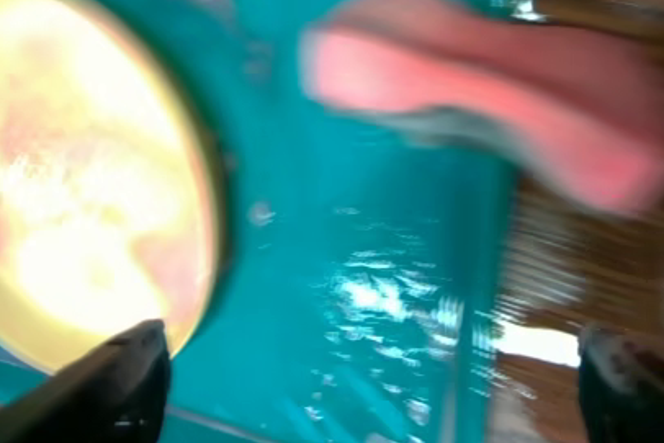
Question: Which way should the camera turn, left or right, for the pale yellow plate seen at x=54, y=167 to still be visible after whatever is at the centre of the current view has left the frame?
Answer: left

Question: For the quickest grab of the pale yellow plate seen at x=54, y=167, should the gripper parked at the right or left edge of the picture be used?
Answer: left

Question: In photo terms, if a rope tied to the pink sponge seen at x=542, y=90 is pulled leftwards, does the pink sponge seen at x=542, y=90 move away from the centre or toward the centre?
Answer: toward the centre

